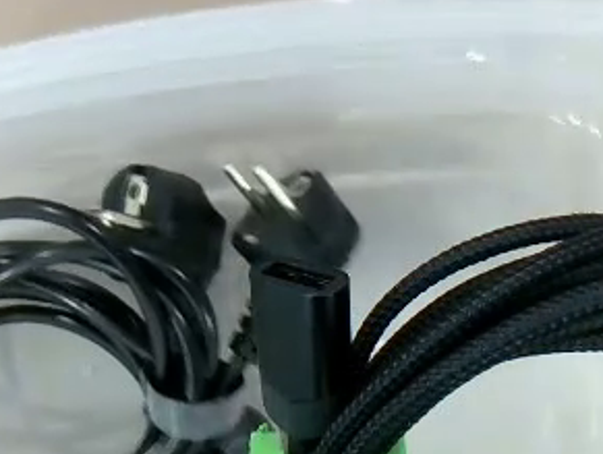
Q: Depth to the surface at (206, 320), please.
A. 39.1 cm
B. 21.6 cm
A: B
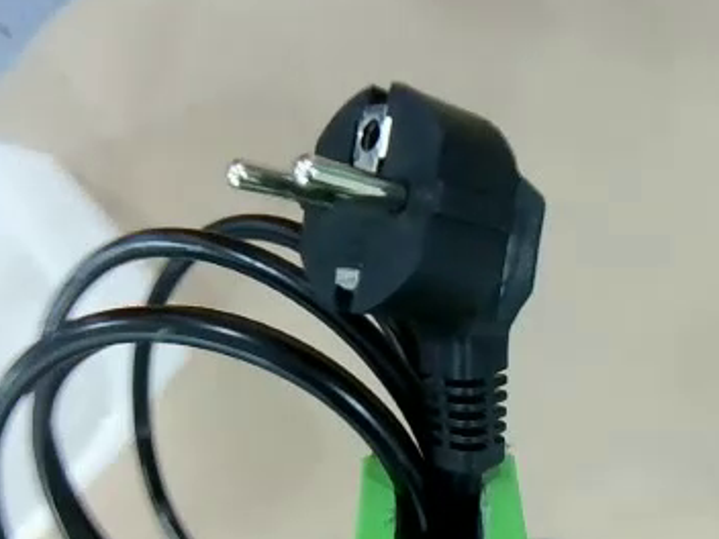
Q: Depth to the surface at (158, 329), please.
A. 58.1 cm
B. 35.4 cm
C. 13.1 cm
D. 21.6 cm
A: C
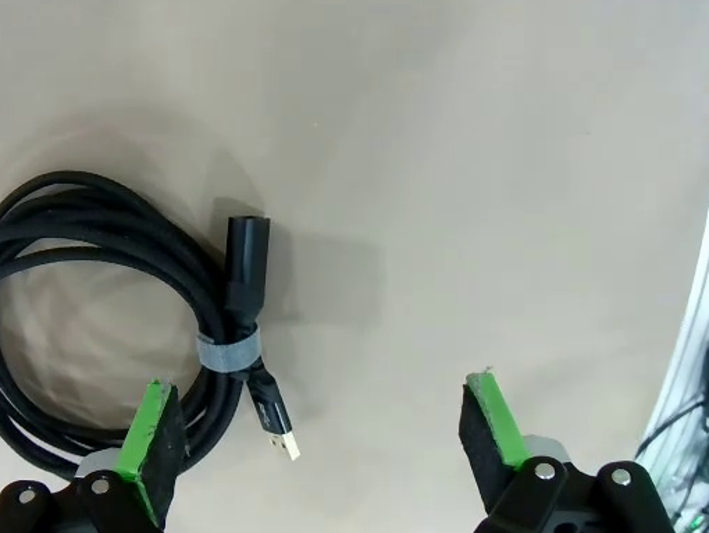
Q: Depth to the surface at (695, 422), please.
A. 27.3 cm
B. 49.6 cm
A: B
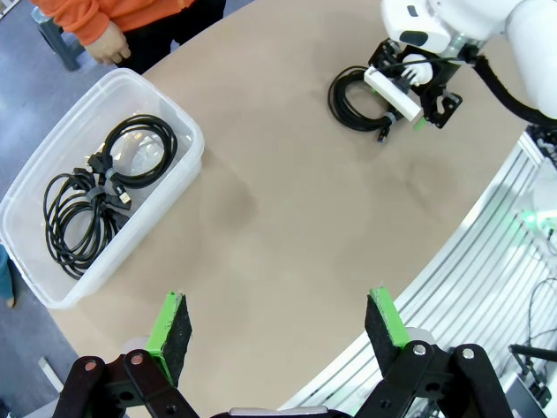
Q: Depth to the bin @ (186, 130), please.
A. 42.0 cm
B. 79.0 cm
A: A
